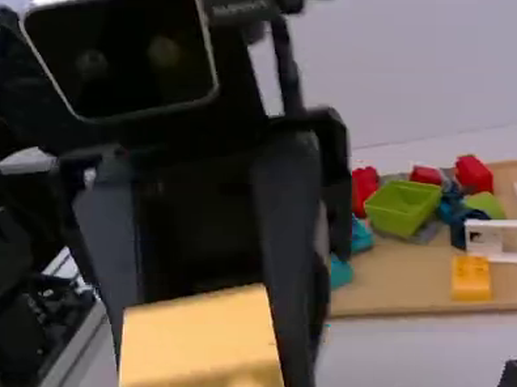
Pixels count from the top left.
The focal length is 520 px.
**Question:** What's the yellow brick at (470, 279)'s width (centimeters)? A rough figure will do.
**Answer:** 3 cm

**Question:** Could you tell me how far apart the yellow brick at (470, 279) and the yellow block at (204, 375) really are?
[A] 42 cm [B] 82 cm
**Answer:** [A] 42 cm

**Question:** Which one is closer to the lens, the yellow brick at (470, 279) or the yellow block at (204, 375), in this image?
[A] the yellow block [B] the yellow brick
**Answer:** [A] the yellow block

